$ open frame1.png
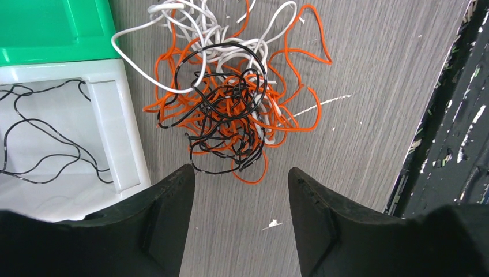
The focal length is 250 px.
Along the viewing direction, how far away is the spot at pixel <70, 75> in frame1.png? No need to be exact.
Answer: 171 mm.
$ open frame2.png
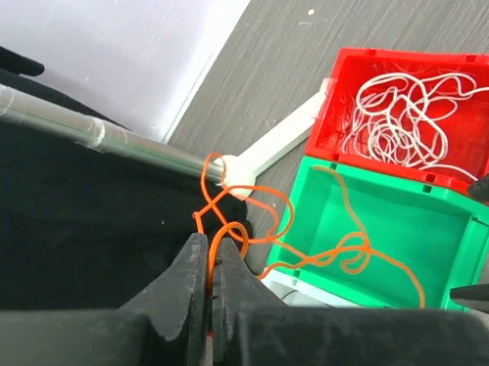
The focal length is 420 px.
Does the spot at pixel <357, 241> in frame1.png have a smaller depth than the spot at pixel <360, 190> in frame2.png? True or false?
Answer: True.
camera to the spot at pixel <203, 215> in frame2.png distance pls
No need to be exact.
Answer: 488 mm.
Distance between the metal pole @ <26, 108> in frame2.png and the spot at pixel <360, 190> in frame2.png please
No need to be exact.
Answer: 341 mm.
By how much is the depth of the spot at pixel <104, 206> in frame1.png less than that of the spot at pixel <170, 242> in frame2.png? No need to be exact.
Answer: 290 mm.
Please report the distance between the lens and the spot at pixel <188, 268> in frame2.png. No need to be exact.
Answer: 107 mm.
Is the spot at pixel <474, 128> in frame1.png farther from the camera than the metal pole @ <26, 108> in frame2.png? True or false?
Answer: False.
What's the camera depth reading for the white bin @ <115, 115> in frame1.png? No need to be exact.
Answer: 198 mm.
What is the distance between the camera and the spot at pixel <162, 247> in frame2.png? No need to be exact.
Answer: 480 mm.
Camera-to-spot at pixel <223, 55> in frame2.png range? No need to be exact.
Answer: 628 mm.
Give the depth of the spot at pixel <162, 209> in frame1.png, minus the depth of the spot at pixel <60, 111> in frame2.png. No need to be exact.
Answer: -204 mm.
